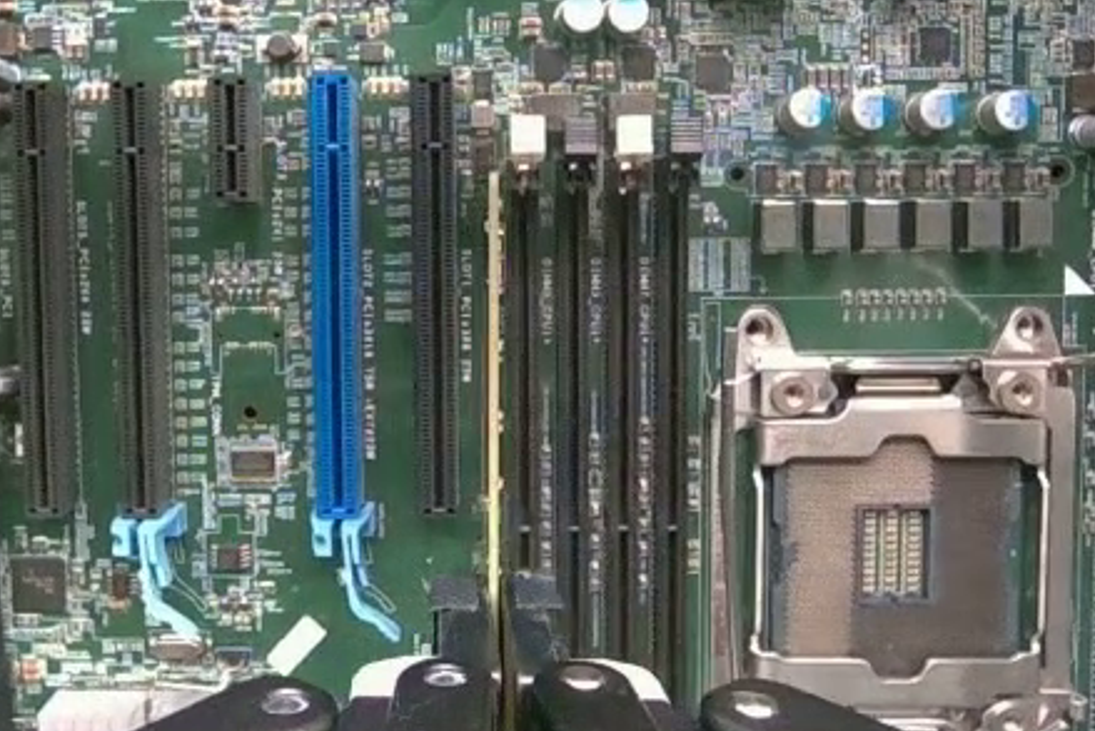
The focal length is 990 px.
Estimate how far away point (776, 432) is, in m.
0.198
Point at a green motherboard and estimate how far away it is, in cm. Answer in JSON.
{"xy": [258, 33], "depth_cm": 20.3}
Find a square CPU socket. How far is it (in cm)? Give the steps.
Location: (894, 527)
Edges: (902, 353), (902, 714)
Size in pixels = 714 - 353 = 361 px
Real size ≈ 7.5 cm
Depth = focal length * real size / size in pixels = 990 * 7.5 / 361 = 20.6 cm
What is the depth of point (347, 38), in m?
0.203
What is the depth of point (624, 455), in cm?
20.3
